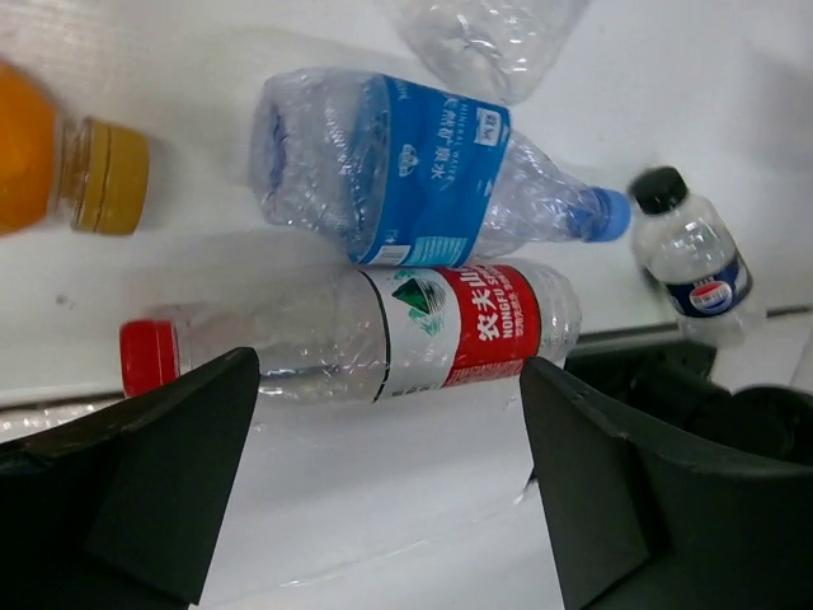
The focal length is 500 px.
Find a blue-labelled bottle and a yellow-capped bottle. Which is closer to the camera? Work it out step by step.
Blue-labelled bottle: at (413, 174), depth ≈ 21.4 cm
Yellow-capped bottle: at (85, 168), depth ≈ 16.3 cm
Depths: 16.3 < 21.4
Closer: yellow-capped bottle
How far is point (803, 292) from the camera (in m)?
0.527
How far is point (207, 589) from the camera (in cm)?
28.4
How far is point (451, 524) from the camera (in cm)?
37.1
